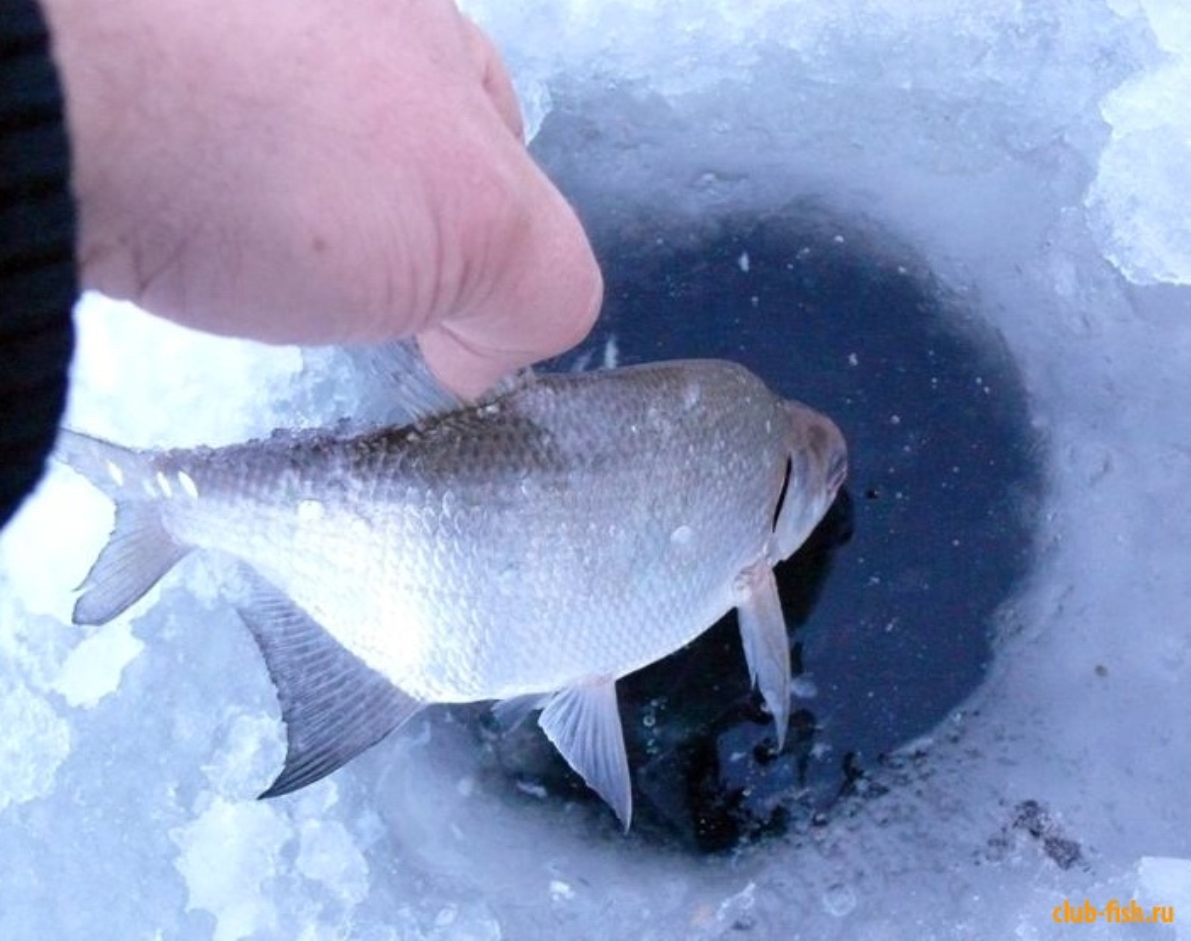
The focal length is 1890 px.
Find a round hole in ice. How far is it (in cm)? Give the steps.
Position in the image: (877, 538)
Opposite edges: (785, 829), (851, 222)
Size in pixels = sqrt((851 - 785)^2 + (829 - 222)^2) = 611 px
Real size: about 14.5 cm
Distance from the camera = focal length * real size / size in pixels = 1890 * 14.5 / 611 = 44.9 cm
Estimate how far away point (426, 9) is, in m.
0.345
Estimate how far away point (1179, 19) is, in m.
0.463
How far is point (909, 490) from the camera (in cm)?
44.9
